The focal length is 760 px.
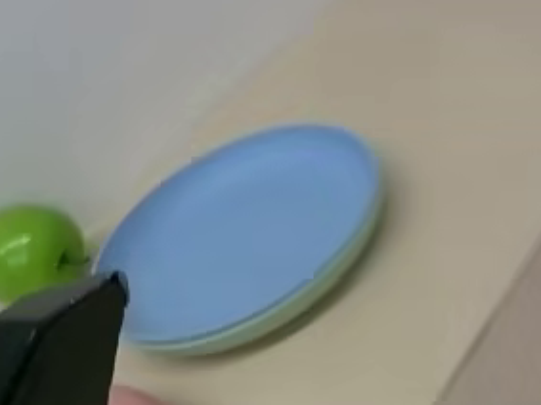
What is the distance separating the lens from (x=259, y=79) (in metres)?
0.707

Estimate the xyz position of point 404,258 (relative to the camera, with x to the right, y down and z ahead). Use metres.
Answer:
(0.071, 0.030, 0.395)

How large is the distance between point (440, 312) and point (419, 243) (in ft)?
0.186

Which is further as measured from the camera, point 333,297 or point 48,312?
point 333,297

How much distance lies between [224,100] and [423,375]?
0.428 meters

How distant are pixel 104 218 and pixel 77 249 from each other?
7.5 centimetres

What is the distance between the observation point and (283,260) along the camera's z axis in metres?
0.434

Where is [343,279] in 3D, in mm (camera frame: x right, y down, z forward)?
(40, 42, 405)

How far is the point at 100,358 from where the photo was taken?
0.298 ft

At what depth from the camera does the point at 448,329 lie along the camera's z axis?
34.0cm

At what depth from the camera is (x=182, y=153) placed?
0.650m

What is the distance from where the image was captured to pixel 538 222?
37.0 centimetres

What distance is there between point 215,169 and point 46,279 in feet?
0.471

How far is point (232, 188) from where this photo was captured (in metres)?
0.537

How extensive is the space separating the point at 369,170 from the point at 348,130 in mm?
53

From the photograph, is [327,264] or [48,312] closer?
[48,312]

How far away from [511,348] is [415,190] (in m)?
0.146

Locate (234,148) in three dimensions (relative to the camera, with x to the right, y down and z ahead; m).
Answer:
(-0.026, -0.040, 0.566)

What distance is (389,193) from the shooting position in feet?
1.480

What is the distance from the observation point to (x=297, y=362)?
1.215 feet
